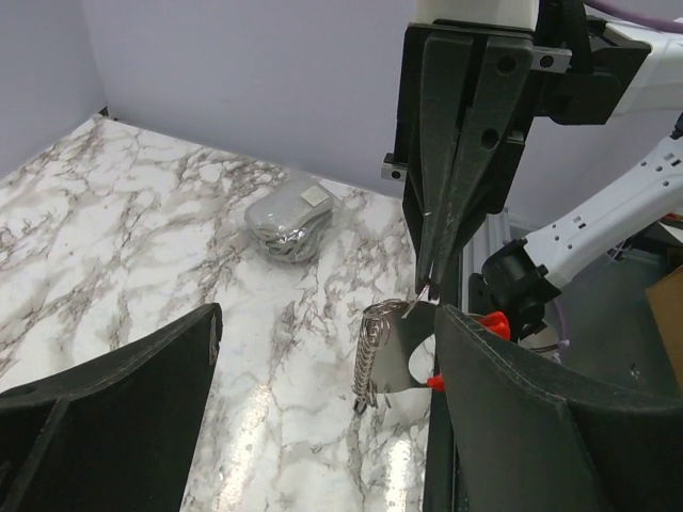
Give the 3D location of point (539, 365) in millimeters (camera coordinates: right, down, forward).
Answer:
(42, 23, 90)

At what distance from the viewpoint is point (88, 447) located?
0.240 feet

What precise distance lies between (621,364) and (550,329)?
113 mm

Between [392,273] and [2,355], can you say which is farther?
[392,273]

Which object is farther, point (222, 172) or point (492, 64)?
point (222, 172)

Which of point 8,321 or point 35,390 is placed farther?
point 8,321

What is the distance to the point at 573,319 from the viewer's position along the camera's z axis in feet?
2.149

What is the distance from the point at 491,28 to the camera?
0.199 meters

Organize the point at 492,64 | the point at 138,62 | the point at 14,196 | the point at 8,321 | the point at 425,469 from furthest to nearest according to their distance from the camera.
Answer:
1. the point at 138,62
2. the point at 14,196
3. the point at 8,321
4. the point at 425,469
5. the point at 492,64

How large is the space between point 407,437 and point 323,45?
0.596 metres

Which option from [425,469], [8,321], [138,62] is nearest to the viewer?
[425,469]

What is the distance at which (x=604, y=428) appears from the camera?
53mm

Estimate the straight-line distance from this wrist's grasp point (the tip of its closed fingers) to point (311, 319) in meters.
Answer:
0.431

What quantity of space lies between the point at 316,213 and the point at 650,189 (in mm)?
421

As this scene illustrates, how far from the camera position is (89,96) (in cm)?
79.3

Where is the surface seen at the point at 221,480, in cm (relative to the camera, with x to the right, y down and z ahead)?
(-12.5, 22.3, 42.0)

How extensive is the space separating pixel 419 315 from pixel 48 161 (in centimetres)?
74.5

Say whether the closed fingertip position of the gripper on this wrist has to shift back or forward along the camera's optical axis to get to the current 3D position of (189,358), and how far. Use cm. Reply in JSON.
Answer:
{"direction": "back", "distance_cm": 3.1}

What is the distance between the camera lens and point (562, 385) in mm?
77

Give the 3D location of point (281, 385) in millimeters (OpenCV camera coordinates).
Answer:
(-76, 149, 501)

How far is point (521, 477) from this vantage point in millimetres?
79

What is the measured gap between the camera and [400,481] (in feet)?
1.479

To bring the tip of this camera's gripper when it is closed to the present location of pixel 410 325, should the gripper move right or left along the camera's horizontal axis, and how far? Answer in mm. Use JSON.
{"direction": "right", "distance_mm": 41}

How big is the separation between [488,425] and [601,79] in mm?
272

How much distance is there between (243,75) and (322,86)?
0.475 feet

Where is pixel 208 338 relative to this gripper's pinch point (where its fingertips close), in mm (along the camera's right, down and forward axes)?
(-38, 6, -14)

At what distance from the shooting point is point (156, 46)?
0.735m
